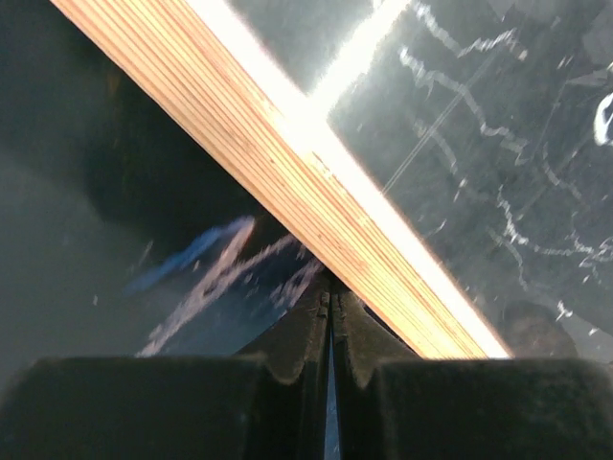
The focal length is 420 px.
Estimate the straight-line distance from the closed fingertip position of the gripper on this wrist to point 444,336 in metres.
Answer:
0.053

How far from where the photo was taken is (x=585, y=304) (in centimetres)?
20.4

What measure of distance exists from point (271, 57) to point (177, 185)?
4.4 cm

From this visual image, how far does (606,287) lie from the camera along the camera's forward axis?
20.3 centimetres

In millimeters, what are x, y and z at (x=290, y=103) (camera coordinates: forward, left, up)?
(116, 4, 35)

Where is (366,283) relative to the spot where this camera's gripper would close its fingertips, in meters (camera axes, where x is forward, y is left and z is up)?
(-0.014, -0.012, 0.002)

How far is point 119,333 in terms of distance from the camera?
136 mm

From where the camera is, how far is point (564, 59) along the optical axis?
14.1 centimetres

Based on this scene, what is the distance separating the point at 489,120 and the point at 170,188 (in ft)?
0.360

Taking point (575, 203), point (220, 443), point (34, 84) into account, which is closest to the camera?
point (220, 443)

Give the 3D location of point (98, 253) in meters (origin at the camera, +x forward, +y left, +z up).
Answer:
(0.124, 0.060, -0.007)

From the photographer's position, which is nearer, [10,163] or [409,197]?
[10,163]

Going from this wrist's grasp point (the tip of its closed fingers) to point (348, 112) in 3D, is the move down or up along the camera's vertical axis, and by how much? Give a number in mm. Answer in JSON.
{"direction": "up", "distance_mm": 56}

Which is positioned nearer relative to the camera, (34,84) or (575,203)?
(34,84)

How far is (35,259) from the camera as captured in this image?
0.394ft

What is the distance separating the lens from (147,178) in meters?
0.118

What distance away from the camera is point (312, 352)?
3.16 inches

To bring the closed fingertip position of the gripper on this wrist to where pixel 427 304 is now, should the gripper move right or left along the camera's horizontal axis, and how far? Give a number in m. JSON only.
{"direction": "right", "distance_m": 0.037}

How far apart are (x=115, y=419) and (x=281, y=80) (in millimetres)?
102

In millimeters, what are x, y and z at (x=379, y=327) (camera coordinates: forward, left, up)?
(94, -17, -22)

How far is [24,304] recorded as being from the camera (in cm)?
12.5

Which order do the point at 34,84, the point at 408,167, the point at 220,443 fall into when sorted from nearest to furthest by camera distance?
1. the point at 220,443
2. the point at 34,84
3. the point at 408,167

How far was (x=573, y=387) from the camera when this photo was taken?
0.030 metres

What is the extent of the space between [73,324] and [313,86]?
10.3cm

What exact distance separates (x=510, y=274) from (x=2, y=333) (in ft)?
0.618

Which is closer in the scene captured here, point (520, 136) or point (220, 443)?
point (220, 443)

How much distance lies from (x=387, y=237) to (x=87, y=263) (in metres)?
0.091
